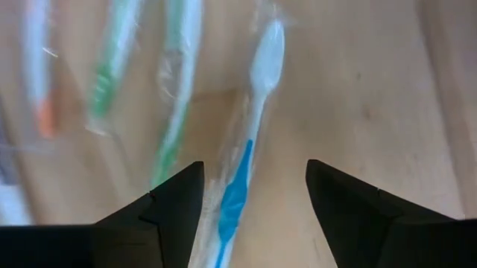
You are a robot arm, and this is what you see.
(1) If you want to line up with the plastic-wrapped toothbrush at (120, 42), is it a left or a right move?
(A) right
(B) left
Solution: B
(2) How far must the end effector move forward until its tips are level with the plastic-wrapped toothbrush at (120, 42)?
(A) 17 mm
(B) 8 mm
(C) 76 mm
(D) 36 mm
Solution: D
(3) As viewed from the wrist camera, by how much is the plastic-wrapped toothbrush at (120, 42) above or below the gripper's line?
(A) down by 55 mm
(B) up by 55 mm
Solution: B
